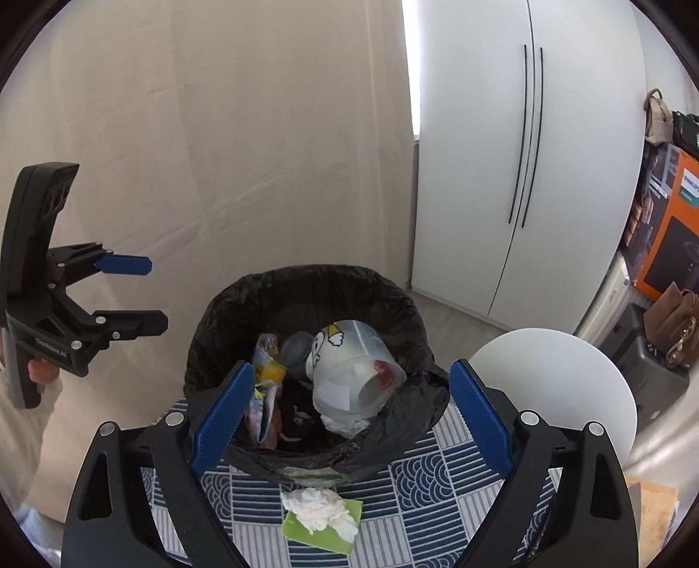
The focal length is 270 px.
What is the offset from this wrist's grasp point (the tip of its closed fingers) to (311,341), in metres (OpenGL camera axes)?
(-0.049, -0.029, -0.215)

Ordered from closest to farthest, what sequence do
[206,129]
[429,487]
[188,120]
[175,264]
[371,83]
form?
[429,487] < [188,120] < [206,129] < [175,264] < [371,83]

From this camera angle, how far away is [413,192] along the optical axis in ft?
4.042

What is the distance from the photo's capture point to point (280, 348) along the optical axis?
351mm

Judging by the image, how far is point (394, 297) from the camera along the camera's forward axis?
0.922ft

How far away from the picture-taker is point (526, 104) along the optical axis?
2.141 ft

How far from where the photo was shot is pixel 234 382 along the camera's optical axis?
92mm

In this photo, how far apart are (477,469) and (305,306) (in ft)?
1.083

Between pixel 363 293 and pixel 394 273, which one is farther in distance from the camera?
pixel 394 273

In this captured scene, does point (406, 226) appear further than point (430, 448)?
Yes

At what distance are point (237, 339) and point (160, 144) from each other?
1.296 feet

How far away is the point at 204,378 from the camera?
23.5 cm

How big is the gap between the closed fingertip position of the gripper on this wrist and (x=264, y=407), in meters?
0.149

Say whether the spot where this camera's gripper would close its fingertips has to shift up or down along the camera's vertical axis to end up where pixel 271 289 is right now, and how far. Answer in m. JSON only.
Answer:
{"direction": "up", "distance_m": 0.038}

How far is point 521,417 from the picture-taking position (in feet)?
0.214

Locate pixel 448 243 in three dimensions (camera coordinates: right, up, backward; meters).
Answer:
(0.498, 0.234, -1.268)

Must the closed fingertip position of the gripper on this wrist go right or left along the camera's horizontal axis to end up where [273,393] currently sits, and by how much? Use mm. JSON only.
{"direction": "left", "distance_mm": 75}

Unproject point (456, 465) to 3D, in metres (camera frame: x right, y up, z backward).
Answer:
(0.143, -0.233, -0.281)

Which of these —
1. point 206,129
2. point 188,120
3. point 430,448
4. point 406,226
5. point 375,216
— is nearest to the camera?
point 430,448

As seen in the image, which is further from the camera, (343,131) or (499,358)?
(343,131)

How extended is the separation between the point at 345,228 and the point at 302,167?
29.2 cm

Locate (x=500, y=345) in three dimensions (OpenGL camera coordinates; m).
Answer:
(0.255, -0.093, -0.395)

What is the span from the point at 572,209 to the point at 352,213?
2.921 ft

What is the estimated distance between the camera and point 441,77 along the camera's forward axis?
79.4 cm

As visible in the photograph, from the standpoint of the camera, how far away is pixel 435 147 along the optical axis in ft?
3.361

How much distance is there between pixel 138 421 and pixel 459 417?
728mm

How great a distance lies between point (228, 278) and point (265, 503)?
495 millimetres
